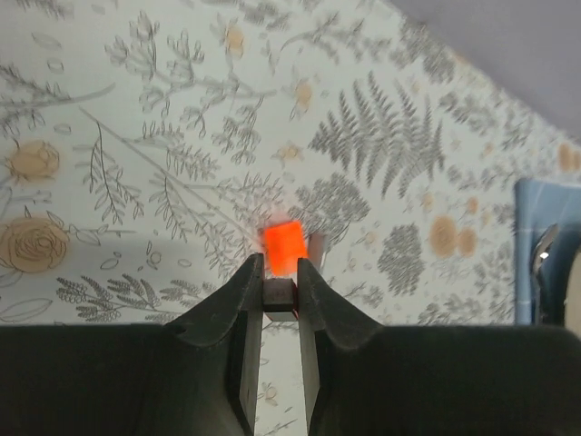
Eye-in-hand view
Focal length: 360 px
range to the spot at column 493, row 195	381 mm
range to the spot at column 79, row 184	177 mm
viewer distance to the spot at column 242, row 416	71 mm
